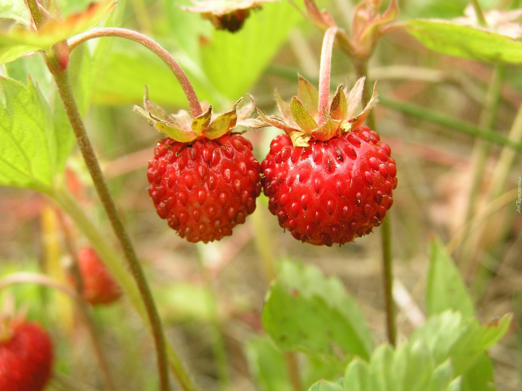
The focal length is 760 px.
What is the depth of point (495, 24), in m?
0.088
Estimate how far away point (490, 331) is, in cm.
8.1
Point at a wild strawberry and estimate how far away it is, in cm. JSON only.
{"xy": [327, 165], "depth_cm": 7.4}
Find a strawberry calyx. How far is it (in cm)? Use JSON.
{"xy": [200, 122], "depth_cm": 7.5}
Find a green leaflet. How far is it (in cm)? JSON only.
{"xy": [314, 314], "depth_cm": 9.8}
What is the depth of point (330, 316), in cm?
10.0
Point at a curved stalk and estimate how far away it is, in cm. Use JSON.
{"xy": [152, 48], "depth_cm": 7.4}
